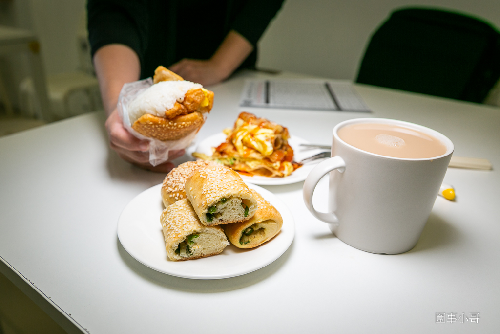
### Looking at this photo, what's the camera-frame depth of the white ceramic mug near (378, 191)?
The white ceramic mug near (378, 191) is at a depth of 38.6 cm.

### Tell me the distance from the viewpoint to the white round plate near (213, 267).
The z-distance from the camera to the white round plate near (213, 267) is 37.7 cm.

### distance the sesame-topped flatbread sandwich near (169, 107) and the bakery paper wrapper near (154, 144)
The bakery paper wrapper near (154, 144) lies at a distance from the sesame-topped flatbread sandwich near (169, 107) of about 5.6 cm.

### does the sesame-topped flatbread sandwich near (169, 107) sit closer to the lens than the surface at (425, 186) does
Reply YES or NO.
NO

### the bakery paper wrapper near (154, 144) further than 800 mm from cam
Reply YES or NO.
NO

